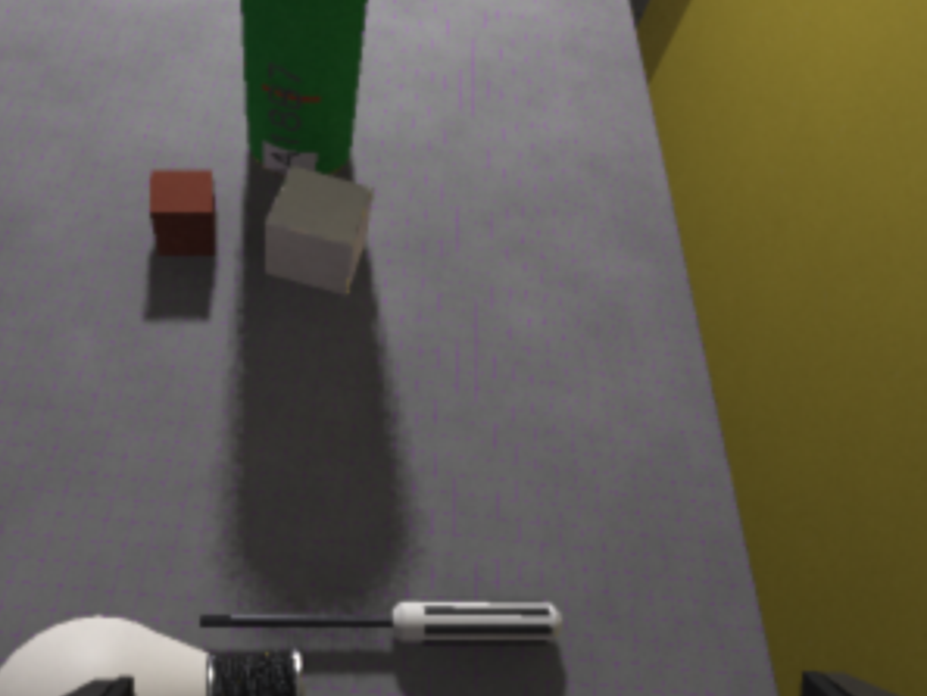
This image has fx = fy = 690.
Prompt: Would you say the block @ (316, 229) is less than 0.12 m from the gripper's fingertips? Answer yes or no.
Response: no

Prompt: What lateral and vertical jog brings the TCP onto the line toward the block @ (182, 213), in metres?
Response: 0.100 m left, 0.087 m up

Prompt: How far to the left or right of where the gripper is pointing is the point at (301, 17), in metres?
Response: 0.048 m left

